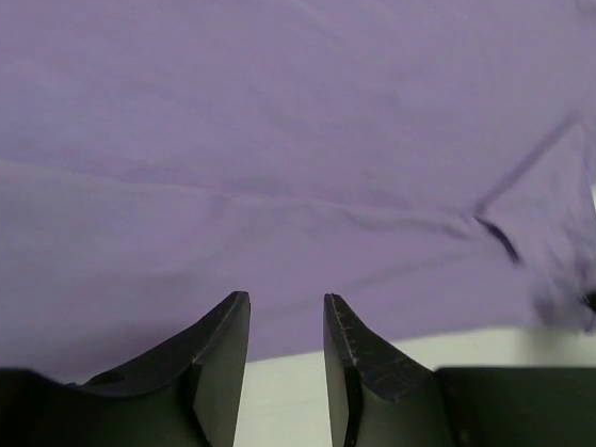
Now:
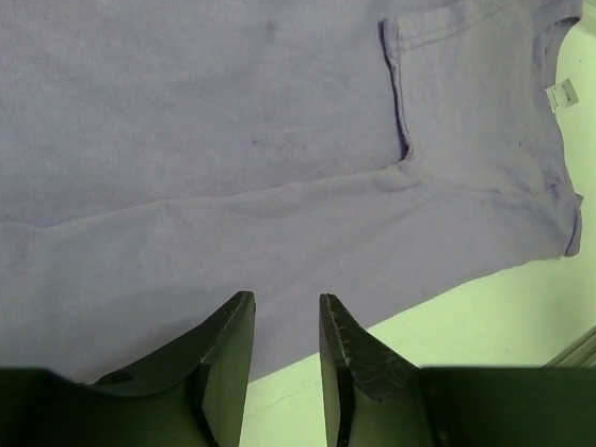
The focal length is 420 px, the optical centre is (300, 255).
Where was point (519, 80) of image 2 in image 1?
[570, 174]
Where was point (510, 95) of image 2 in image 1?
[560, 184]
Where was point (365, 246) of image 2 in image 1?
[427, 274]
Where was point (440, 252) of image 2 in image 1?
[482, 297]
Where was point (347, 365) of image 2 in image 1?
on the gripper
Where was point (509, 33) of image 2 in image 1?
[568, 135]
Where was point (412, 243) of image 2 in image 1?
[462, 283]
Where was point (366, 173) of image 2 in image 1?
[440, 217]
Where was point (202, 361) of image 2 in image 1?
on the gripper
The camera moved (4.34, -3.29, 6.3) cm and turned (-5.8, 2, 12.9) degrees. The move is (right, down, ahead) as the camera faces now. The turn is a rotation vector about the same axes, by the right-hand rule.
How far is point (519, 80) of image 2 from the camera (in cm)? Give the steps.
In image 1: (570, 174)
Lens distortion: small
Without the rotation = (570, 174) rotated by (5.8, -2, -12.9) degrees = (528, 73)
Shift in x = 528 - 519 = 9 px, too small to triangulate
Depth by eye ≈ 36.2 cm
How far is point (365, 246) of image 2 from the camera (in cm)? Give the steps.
In image 1: (427, 274)
Lens distortion: small
Without the rotation = (427, 274) rotated by (5.8, -2, -12.9) degrees = (408, 205)
Shift in x = 408 - 365 = 43 px
Pixels from centre = 408 - 300 = 108 px
Depth = (focal length * move right - pixels from centre * move ahead) / shift = (420 * 4.34 - 108 * 6.3) / 43 = (1822.8 - 680.4) / 43 = 1142.4 / 43 = 26.6 cm
